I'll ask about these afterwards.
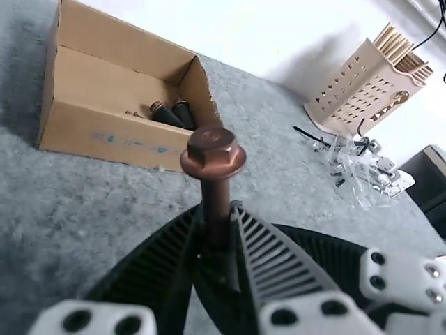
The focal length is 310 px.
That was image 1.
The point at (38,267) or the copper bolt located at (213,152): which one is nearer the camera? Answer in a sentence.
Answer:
Looking at the point at (38,267) and the copper bolt located at (213,152), the camera sits closer to the copper bolt located at (213,152).
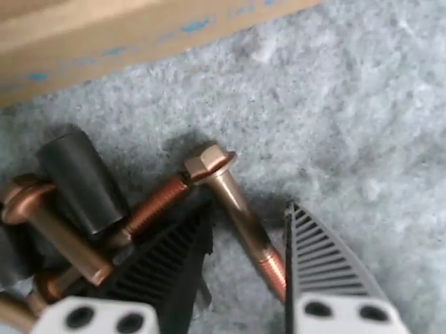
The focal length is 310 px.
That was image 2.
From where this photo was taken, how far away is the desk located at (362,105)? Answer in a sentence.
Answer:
The desk located at (362,105) appears at a camera distance of 4.4 inches.
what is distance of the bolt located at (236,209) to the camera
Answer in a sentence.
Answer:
In camera coordinates, the bolt located at (236,209) has a depth of 4.5 inches.
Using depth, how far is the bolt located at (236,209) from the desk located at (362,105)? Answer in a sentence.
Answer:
The distance separating the bolt located at (236,209) and the desk located at (362,105) is roughly 2.3 inches.
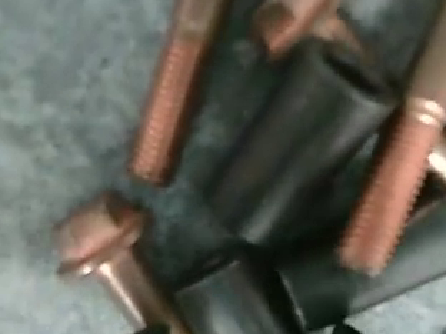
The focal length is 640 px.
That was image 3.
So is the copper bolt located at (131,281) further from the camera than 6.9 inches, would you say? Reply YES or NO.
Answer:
NO.
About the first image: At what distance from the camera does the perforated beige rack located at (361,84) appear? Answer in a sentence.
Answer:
The estimated depth of the perforated beige rack located at (361,84) from the camera is 20.6 inches.
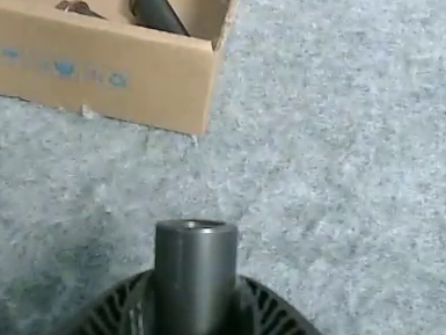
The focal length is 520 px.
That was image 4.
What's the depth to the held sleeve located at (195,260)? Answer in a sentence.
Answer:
Looking through the camera, the held sleeve located at (195,260) is about 4.5 inches away.
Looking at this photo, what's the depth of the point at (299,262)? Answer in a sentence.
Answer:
The distance between the lens and the point at (299,262) is 7.9 inches.
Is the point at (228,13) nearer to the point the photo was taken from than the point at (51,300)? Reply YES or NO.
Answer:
NO.
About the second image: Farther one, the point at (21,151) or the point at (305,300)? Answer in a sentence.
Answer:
Of the point at (21,151) and the point at (305,300), the camera is farther from the point at (21,151).
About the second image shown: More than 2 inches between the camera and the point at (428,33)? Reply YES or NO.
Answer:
YES.
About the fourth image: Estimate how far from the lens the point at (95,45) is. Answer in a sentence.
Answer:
The distance between the camera and the point at (95,45) comes out to 7.9 inches.
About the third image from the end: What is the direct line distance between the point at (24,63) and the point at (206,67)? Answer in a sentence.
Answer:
The distance separating the point at (24,63) and the point at (206,67) is roughly 2.2 inches.
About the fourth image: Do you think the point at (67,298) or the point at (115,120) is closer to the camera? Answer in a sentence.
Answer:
In the comparison between the point at (67,298) and the point at (115,120), the closer to the camera is the point at (67,298).
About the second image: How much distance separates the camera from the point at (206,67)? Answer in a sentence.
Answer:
The point at (206,67) lies at roughly 4.4 inches from the camera.
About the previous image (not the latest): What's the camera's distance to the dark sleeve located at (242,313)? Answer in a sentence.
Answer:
The dark sleeve located at (242,313) lies at roughly 4.4 inches from the camera.
